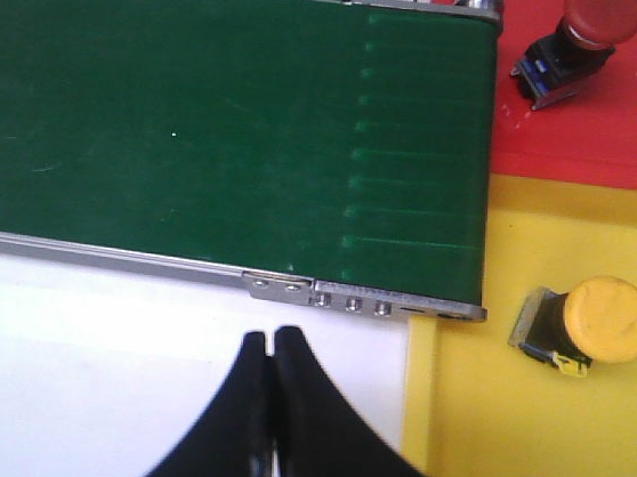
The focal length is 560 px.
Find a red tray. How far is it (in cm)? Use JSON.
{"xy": [580, 139], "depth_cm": 34.7}
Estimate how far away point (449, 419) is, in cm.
30.7
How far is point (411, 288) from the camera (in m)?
0.259
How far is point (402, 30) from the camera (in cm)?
29.3
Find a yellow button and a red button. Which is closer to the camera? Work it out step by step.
Yellow button: at (599, 310), depth ≈ 24.9 cm
Red button: at (599, 8), depth ≈ 28.6 cm
Depths: 24.9 < 28.6
Closer: yellow button
